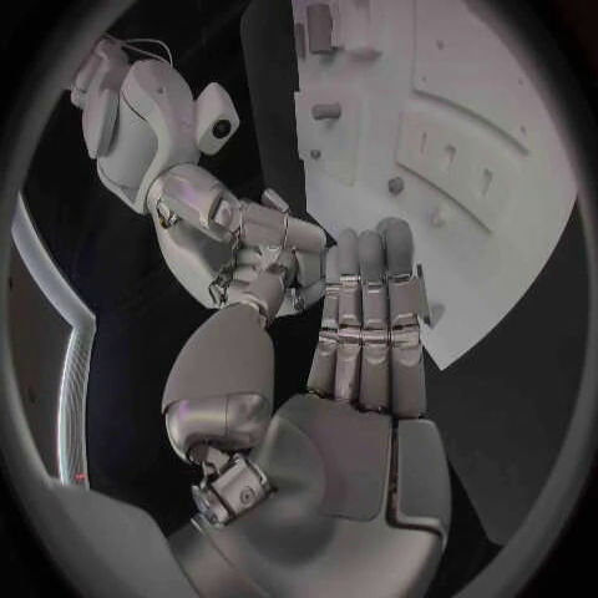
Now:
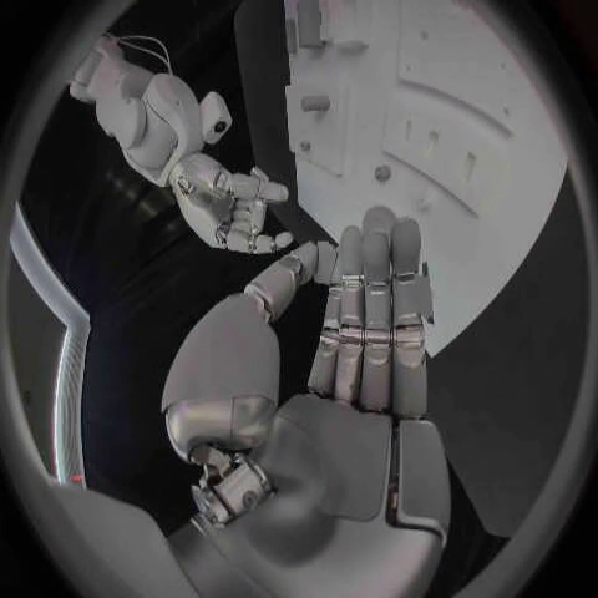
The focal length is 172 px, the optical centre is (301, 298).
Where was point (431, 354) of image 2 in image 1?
[441, 367]
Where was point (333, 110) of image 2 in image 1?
[344, 118]
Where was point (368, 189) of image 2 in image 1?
[380, 201]
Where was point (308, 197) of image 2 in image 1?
[318, 207]
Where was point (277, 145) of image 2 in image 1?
[285, 152]
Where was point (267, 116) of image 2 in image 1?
[275, 122]
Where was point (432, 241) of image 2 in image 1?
[446, 256]
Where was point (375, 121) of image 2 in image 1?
[389, 132]
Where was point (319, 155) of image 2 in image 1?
[330, 163]
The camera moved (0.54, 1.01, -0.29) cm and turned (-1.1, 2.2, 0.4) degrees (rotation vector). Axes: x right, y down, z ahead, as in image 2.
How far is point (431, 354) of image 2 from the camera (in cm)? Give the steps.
Same point in image 1: (441, 367)
Lens distortion: too large to triangulate
Depth: about 20.5 cm
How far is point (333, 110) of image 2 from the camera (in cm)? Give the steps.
Same point in image 1: (344, 118)
Lens distortion: too large to triangulate
Depth: about 16.3 cm
